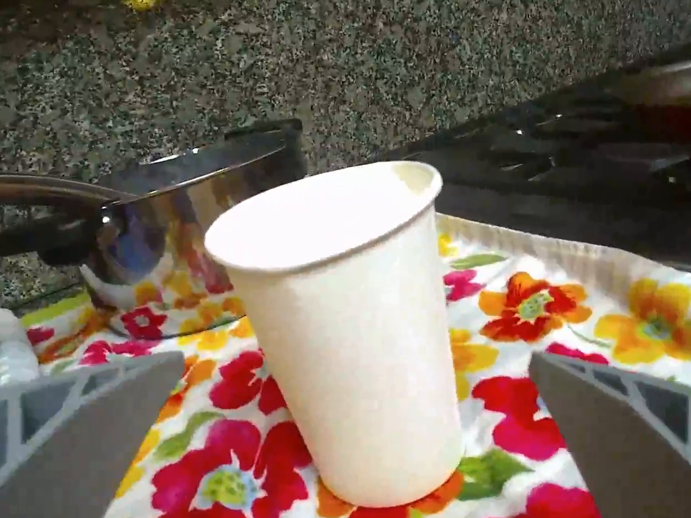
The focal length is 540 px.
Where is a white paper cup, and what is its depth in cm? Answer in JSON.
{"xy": [328, 256], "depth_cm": 14.3}
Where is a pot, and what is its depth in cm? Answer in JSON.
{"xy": [130, 229], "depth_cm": 33.1}
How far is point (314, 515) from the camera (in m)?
0.187
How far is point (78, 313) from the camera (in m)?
0.460
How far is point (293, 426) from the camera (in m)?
0.236
